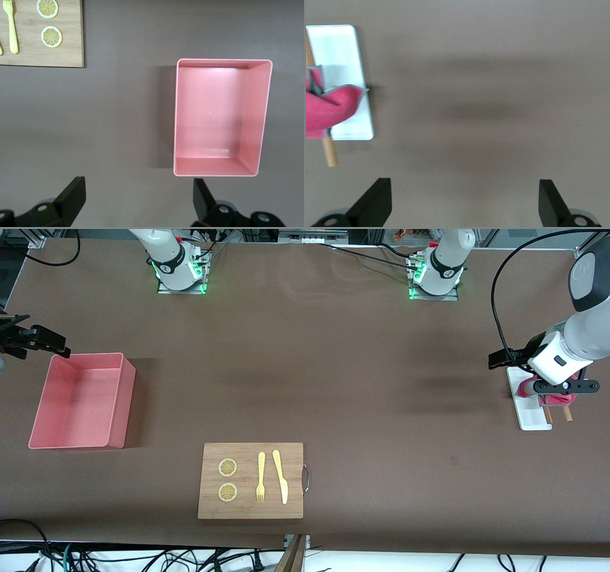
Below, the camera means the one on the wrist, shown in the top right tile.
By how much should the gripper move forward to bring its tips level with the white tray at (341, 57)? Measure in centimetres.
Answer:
33.1 centimetres.
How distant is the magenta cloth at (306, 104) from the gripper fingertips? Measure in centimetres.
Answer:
32.0 centimetres.
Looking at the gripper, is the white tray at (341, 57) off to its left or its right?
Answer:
Left.
